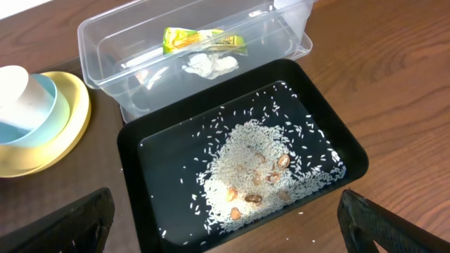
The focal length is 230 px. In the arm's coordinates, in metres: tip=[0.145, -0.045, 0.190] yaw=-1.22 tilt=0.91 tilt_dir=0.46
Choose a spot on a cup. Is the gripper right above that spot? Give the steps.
Cup: pixel (27, 99)
Spot straight below the gripper: (245, 229)
Error right in the image ≈ -0.272 m
Error up in the image ≈ 0.150 m
Image right, in the arm's axes = (cos(yaw), sin(yaw)) = (cos(-1.22), sin(-1.22)) = (0.344, -0.939)
Image up, in the arm's axes = (-sin(yaw), cos(yaw)) = (0.939, 0.344)
Move = error right * image right + error up * image up = -0.272 * (0.344, -0.939) + 0.150 * (0.939, 0.344) = (0.047, 0.307) m
Goal = tip + move = (0.145, -0.045) + (0.047, 0.307) = (0.192, 0.262) m
Distance to move = sqrt(0.047^2 + 0.307^2) = 0.311 m
Lined up (within 0.02 m)? 0.311 >= 0.02, so no
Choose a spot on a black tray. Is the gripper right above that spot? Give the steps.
Black tray: pixel (158, 144)
Spot straight below the gripper: (245, 229)
Error right in the image ≈ -0.120 m
Error up in the image ≈ 0.113 m
Image right, in the arm's axes = (cos(yaw), sin(yaw)) = (cos(-1.22), sin(-1.22)) = (0.344, -0.939)
Image up, in the arm's axes = (-sin(yaw), cos(yaw)) = (0.939, 0.344)
Move = error right * image right + error up * image up = -0.120 * (0.344, -0.939) + 0.113 * (0.939, 0.344) = (0.065, 0.152) m
Goal = tip + move = (0.145, -0.045) + (0.065, 0.152) = (0.210, 0.107) m
Distance to move = sqrt(0.065^2 + 0.152^2) = 0.165 m
Lined up (within 0.02 m)? 0.165 >= 0.02, so no
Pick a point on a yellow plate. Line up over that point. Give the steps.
Yellow plate: pixel (24, 161)
Spot straight below the gripper: (245, 229)
Error right in the image ≈ -0.326 m
Error up in the image ≈ 0.093 m
Image right, in the arm's axes = (cos(yaw), sin(yaw)) = (cos(-1.22), sin(-1.22)) = (0.344, -0.939)
Image up, in the arm's axes = (-sin(yaw), cos(yaw)) = (0.939, 0.344)
Move = error right * image right + error up * image up = -0.326 * (0.344, -0.939) + 0.093 * (0.939, 0.344) = (-0.025, 0.338) m
Goal = tip + move = (0.145, -0.045) + (-0.025, 0.338) = (0.120, 0.293) m
Distance to move = sqrt((-0.025)^2 + 0.338^2) = 0.339 m
Lined up before moving (within 0.02 m)? 0.339 >= 0.02, so no
